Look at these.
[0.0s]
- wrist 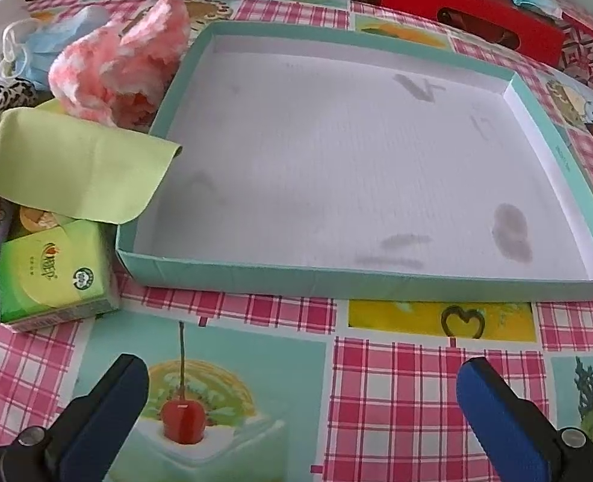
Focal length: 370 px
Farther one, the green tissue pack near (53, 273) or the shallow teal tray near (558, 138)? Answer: That's the shallow teal tray.
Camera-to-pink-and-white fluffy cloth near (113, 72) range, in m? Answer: 0.18m or so.
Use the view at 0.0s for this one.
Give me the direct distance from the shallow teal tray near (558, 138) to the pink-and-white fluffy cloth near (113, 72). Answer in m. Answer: About 0.33m apart.
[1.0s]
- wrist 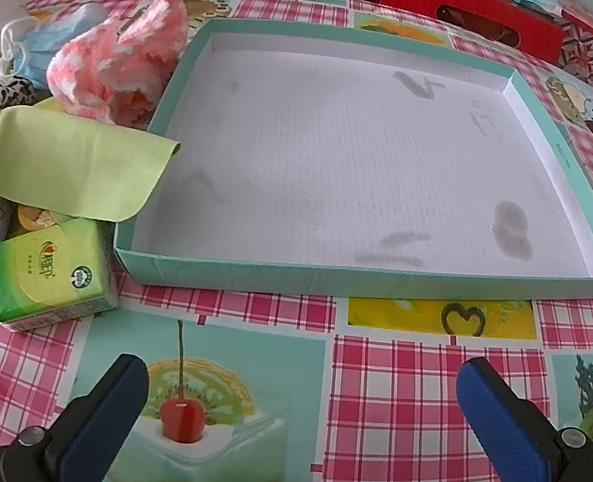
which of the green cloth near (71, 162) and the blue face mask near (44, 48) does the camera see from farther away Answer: The blue face mask is further away.
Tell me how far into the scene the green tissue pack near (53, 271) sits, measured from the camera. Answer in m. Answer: The camera is 0.15m from the green tissue pack near (53, 271).
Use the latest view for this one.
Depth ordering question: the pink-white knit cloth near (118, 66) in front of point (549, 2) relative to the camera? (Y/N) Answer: Y
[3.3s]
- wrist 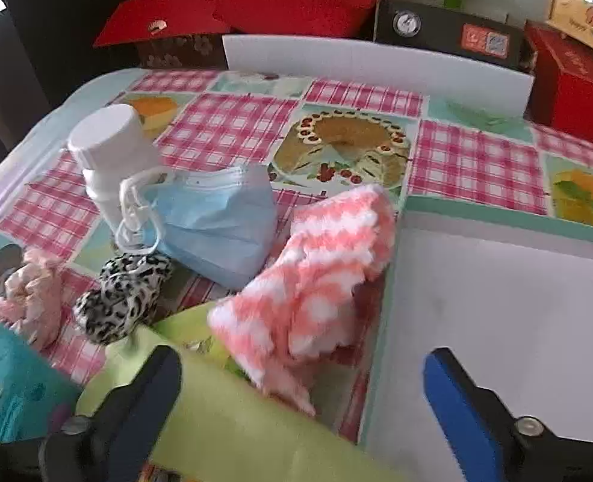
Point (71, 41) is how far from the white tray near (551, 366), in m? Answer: About 0.84m, straight-line.
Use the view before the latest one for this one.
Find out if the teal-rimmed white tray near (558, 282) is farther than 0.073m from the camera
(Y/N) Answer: Y
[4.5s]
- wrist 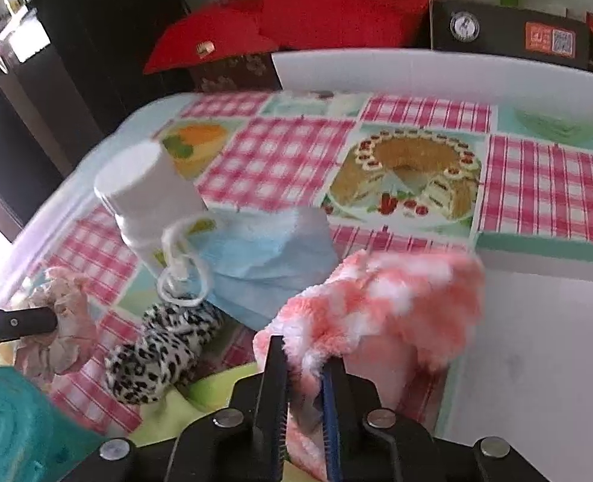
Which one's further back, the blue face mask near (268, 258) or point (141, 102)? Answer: Point (141, 102) is further away.
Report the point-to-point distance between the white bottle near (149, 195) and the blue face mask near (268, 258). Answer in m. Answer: Roughly 0.08m in a straight line.
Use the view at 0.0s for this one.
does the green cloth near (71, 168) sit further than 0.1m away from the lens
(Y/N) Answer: Y
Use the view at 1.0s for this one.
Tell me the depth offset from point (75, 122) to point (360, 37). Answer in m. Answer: By about 0.11m.
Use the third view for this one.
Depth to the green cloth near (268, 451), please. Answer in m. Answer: It's 0.14m away.
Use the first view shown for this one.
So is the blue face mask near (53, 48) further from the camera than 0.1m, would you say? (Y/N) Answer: Y
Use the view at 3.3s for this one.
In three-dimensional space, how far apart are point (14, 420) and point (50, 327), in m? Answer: Best guess: 0.12m.
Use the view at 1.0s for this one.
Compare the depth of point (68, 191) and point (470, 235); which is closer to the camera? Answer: Going with point (68, 191).
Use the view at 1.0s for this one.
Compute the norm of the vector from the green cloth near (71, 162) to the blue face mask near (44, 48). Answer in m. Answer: roughly 0.14m
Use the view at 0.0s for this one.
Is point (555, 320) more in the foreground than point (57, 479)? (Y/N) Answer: N
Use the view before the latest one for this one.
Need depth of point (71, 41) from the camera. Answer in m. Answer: Depth: 0.55m.
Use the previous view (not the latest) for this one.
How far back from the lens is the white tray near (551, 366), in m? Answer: The white tray near (551, 366) sits about 0.18m away.
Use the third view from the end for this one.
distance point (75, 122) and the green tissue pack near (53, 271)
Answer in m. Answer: My estimate is 0.09m.
